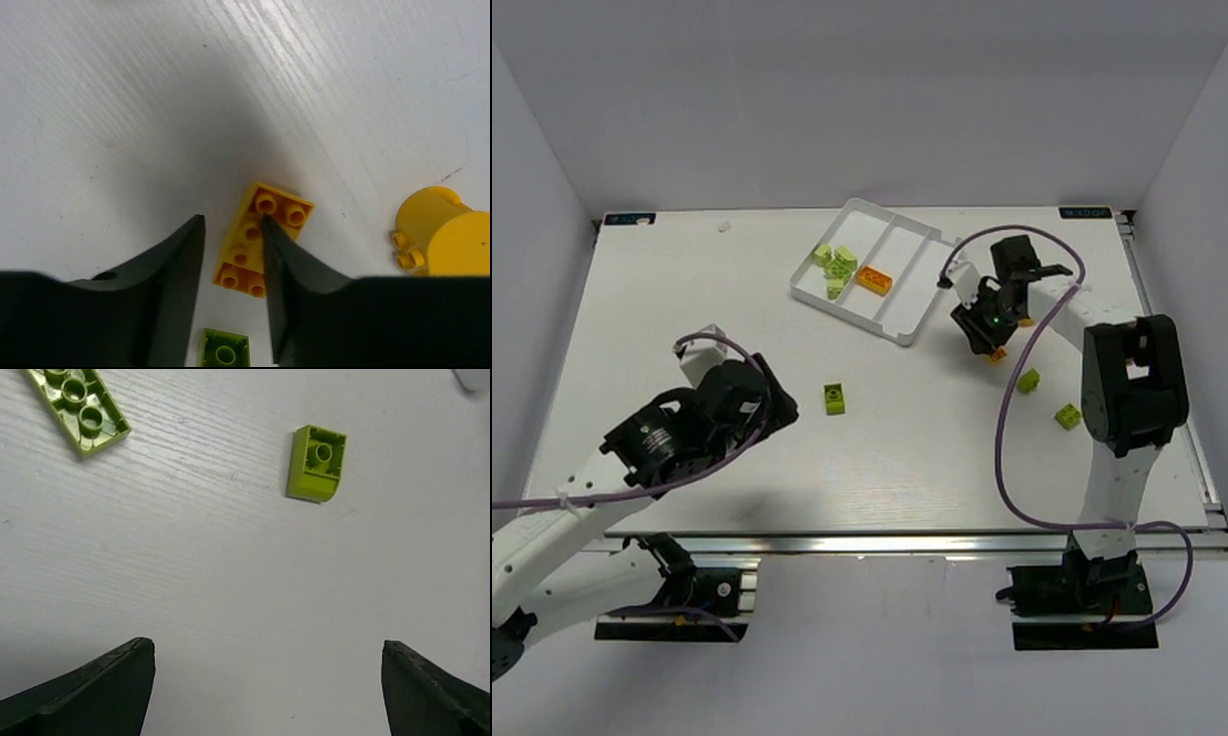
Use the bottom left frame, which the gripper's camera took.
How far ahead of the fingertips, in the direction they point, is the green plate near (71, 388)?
Approximately 17.0 cm
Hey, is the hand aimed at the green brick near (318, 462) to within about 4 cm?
No
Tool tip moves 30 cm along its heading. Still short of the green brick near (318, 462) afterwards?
No
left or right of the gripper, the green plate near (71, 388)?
Left
